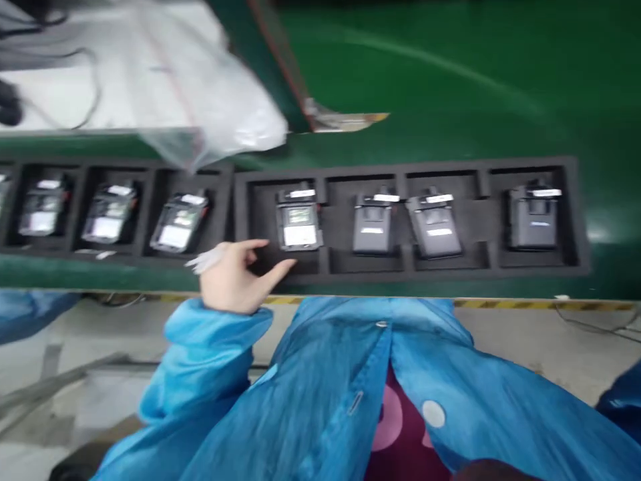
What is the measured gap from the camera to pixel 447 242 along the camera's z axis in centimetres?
25.6

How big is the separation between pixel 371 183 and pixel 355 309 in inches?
10.53

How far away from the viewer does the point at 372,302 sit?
34.4 centimetres

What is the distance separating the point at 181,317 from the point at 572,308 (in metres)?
1.494

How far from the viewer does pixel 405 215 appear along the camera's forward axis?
0.280m

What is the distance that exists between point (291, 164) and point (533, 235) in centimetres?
40.3

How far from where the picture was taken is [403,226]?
0.281m

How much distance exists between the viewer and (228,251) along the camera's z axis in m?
0.273

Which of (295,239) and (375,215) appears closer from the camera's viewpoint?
(375,215)

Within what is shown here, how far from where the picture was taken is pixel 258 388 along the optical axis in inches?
8.28

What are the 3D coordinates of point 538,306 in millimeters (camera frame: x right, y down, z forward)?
(1056, 429, 826)

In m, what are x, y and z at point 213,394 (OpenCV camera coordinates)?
(-0.116, 0.227, 0.258)

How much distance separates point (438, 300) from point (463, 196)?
27.6cm

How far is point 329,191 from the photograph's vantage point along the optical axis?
322 millimetres

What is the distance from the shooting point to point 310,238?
1.033 ft

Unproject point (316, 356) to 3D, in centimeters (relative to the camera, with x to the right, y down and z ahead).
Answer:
(-0.3, 16.6, 22.8)

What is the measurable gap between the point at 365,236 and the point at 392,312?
17.8cm

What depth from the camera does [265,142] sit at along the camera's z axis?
0.305 m

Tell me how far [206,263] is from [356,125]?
1.140ft
